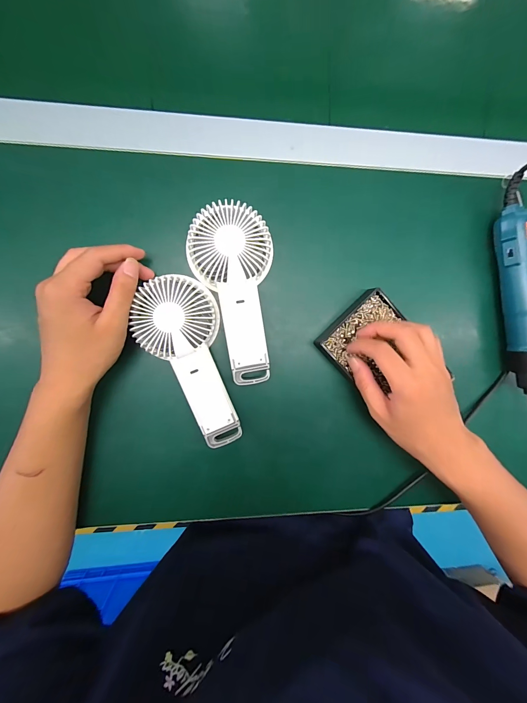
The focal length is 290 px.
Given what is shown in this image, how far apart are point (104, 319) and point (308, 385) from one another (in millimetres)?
217

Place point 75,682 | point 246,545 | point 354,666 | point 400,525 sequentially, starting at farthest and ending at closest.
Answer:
point 400,525
point 246,545
point 75,682
point 354,666

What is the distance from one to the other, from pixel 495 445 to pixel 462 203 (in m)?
0.304

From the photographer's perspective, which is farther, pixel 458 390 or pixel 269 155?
pixel 458 390

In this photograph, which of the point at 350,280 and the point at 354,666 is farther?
the point at 350,280

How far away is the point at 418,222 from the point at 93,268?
34.2 cm

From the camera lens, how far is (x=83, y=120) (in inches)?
11.60

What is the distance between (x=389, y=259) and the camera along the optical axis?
337mm

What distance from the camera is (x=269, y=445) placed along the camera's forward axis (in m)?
0.329

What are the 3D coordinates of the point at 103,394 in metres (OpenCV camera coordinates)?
(-0.162, 0.043, 0.288)

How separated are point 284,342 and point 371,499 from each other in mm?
220

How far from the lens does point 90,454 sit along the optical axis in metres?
0.299

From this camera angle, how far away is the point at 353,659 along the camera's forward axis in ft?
0.674

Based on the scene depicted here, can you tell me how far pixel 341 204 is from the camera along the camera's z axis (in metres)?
0.327

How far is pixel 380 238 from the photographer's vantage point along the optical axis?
33.4cm

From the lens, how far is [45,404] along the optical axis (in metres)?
0.248

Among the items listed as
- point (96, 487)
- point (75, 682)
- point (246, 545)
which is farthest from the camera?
point (246, 545)

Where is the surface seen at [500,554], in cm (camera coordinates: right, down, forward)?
(24.7, 21.1, 29.7)

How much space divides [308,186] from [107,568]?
4.338 feet

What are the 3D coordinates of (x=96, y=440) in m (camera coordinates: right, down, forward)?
(-0.174, 0.093, 0.298)

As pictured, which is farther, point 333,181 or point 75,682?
point 333,181

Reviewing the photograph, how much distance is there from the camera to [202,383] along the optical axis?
28.7 centimetres

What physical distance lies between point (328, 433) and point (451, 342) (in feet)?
0.625
